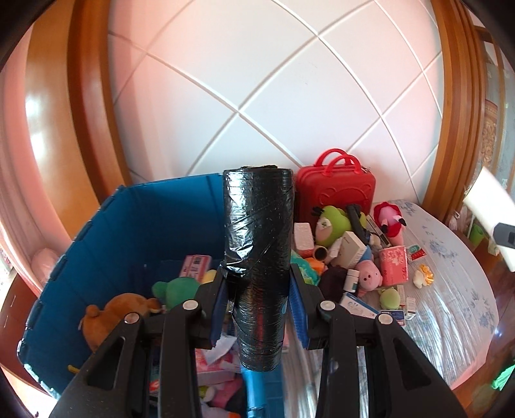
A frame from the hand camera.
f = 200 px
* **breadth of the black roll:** 3.5 cm.
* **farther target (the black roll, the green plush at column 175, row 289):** The green plush.
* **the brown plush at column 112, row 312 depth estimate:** 28.2 cm.
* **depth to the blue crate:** 49.0 cm.
